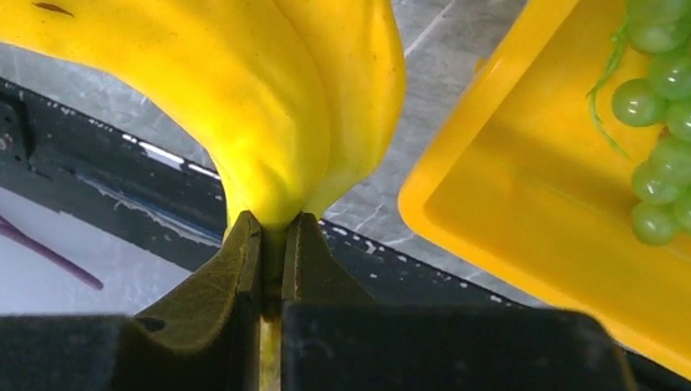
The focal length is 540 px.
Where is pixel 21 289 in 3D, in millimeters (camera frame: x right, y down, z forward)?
(-367, 107, 592)

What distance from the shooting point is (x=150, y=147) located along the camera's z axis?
1.193 feet

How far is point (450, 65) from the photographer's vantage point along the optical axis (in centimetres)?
25.6

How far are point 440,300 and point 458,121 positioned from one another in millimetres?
191

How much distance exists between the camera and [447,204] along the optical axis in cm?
24.5

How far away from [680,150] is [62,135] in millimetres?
380

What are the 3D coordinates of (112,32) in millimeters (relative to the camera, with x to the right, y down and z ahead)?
(-46, -32, 100)

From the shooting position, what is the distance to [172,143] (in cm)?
35.5

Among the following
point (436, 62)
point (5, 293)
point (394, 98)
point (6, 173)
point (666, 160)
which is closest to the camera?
point (394, 98)

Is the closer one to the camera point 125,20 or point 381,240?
point 125,20

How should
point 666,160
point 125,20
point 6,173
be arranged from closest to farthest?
point 125,20 → point 666,160 → point 6,173

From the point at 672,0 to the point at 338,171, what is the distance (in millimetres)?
120

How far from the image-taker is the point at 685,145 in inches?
8.13

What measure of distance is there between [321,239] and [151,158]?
11.38 inches

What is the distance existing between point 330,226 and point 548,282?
0.495 feet

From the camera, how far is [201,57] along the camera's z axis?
106 mm

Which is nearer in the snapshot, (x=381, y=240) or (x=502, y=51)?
(x=502, y=51)

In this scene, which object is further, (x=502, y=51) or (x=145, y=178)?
(x=145, y=178)

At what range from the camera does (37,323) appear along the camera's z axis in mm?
33

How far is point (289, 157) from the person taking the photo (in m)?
0.120

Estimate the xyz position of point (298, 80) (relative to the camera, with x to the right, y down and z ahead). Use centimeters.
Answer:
(-1.0, -2.5, 11.4)

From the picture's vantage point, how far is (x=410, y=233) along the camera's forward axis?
1.103ft

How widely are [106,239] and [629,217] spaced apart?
0.390 meters
